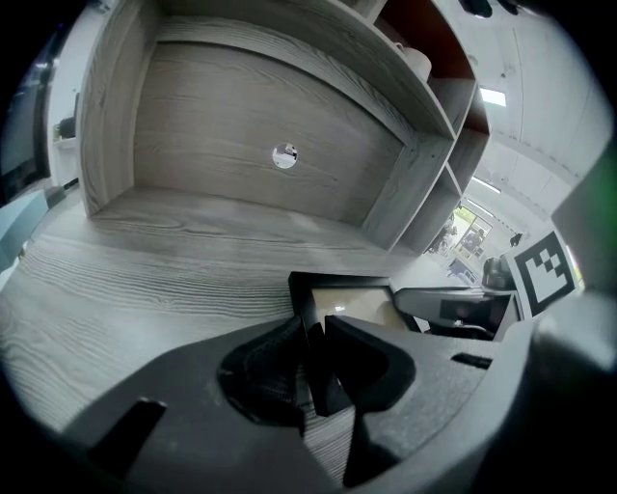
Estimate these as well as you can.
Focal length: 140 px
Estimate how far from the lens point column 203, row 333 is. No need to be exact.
approximately 87 mm
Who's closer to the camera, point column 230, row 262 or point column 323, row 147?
point column 230, row 262
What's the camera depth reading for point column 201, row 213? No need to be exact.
approximately 199 mm
